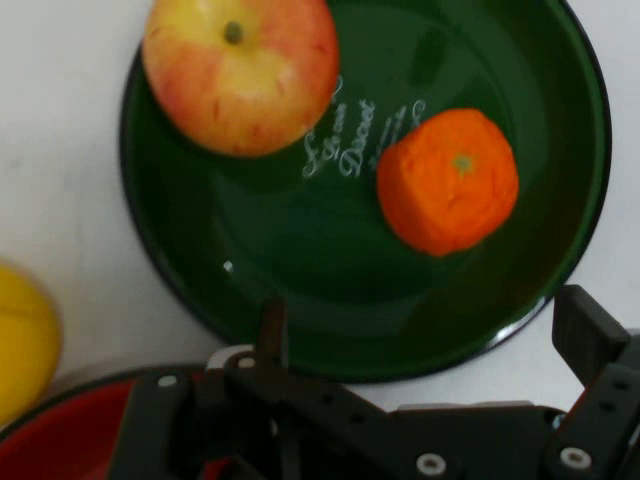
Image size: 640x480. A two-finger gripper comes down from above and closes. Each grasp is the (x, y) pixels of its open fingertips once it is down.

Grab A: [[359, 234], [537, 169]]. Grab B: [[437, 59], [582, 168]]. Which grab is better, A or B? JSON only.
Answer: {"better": "A", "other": "misses"}

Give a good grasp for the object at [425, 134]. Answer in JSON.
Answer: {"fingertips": [[367, 135], [513, 243]]}

